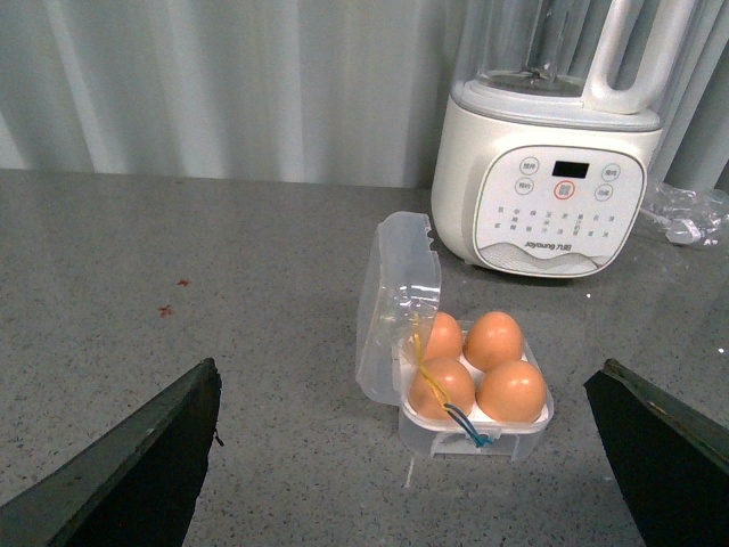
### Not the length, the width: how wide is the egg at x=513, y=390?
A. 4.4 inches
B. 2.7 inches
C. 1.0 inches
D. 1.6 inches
D

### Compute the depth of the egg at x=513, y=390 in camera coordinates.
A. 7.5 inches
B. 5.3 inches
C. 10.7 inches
C

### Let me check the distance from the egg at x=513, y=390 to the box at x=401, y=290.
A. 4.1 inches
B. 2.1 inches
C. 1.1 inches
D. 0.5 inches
A

